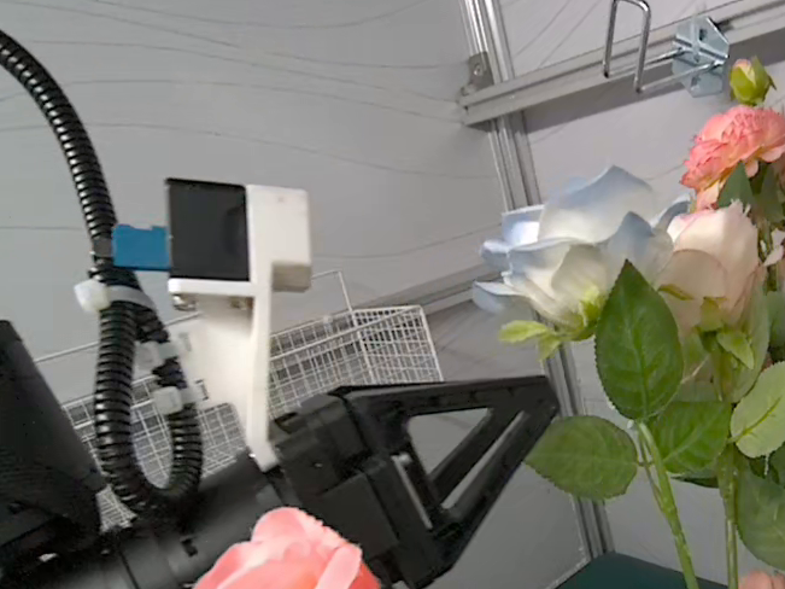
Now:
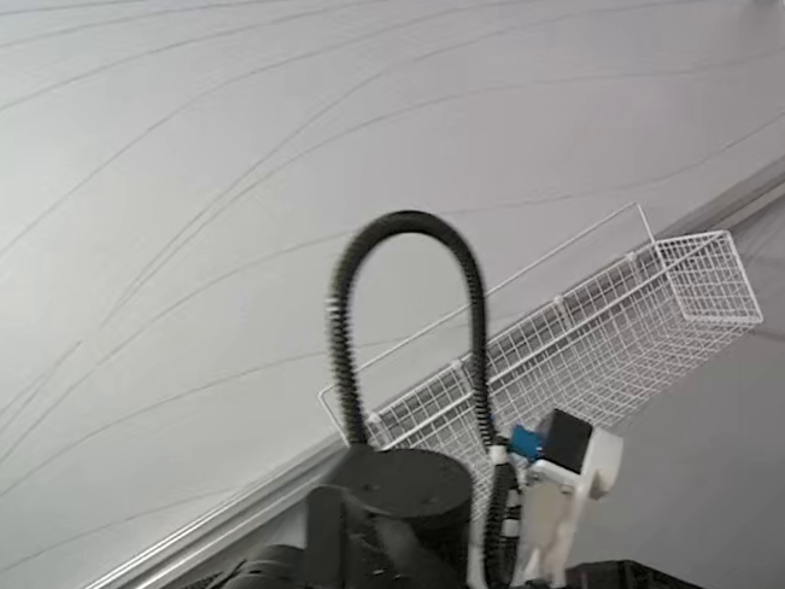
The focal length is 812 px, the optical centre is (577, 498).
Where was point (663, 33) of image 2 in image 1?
[380, 132]
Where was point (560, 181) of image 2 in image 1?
hidden
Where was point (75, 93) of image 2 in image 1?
out of view
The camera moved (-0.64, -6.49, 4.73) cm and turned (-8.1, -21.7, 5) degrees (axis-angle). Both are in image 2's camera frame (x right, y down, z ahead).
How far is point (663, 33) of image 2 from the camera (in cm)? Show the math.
Same point in image 1: (380, 132)
Lens distortion: small, but non-square pixels can throw off triangulation
Depth ≈ 86.3 cm
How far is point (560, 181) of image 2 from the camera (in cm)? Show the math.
Same point in image 1: hidden, so can't triangulate
Depth ≈ 84.8 cm
